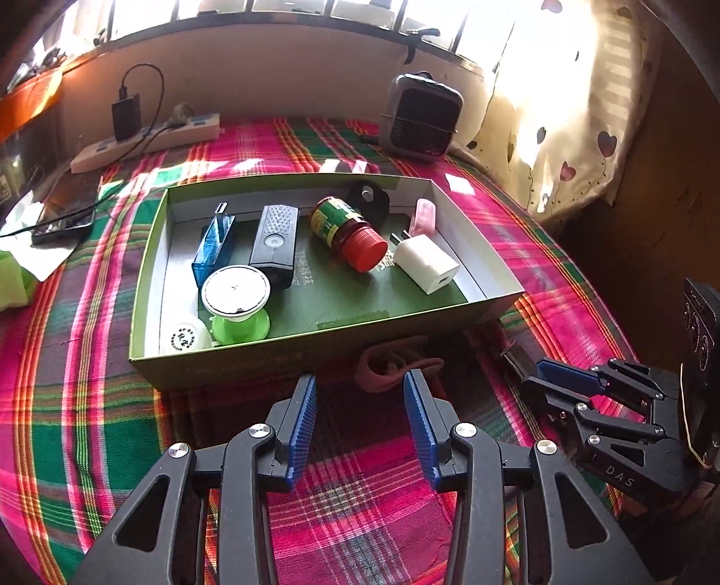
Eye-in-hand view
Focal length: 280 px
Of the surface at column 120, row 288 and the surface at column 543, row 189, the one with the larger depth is the surface at column 543, row 189.
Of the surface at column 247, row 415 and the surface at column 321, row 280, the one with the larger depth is the surface at column 321, row 280.
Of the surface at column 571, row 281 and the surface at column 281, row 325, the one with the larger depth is the surface at column 571, row 281.
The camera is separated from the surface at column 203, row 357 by 101 mm.
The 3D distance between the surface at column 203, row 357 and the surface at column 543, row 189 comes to 653 mm.
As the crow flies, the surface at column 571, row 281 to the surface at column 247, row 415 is 379 mm.
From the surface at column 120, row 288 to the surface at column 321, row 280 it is 148 mm.
